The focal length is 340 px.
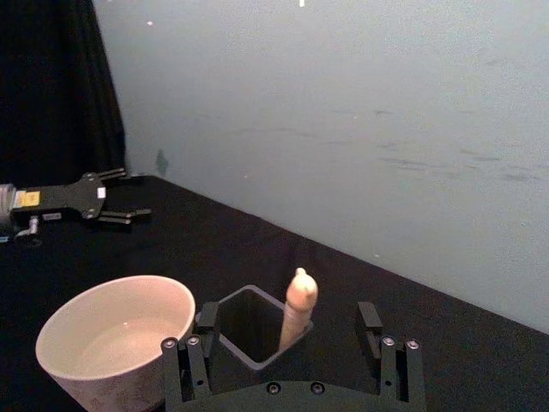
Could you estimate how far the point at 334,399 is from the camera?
9.7 centimetres

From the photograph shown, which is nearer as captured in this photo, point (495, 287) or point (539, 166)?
point (539, 166)

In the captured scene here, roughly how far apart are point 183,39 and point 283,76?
27.8 cm

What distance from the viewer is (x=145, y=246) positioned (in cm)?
57.2

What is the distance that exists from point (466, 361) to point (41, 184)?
1.031 m

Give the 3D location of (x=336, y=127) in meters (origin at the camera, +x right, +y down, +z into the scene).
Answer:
(0.092, -0.113, 0.485)

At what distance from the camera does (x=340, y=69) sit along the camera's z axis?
1.487 ft

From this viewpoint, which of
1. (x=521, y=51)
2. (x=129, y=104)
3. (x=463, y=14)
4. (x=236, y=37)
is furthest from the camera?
(x=129, y=104)

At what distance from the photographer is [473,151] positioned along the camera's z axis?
14.55 inches

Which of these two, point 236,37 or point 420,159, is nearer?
point 420,159

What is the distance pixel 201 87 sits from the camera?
2.216 feet

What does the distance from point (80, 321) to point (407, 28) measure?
465 millimetres

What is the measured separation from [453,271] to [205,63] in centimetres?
55.1

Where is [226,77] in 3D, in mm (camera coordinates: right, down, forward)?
(-83, -235, 615)

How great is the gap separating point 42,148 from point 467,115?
98.7cm

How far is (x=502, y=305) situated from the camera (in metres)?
0.398

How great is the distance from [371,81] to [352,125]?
0.062 meters

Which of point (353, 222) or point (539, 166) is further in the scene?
point (353, 222)

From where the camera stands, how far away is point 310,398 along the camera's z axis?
0.320ft

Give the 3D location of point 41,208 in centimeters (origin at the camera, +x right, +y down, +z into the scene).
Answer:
(-26.6, 0.2, 38.6)

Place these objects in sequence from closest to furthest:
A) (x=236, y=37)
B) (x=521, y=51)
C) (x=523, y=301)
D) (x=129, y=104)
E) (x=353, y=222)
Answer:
1. (x=521, y=51)
2. (x=523, y=301)
3. (x=353, y=222)
4. (x=236, y=37)
5. (x=129, y=104)

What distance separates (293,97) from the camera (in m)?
0.523

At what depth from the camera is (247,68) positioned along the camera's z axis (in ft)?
1.879
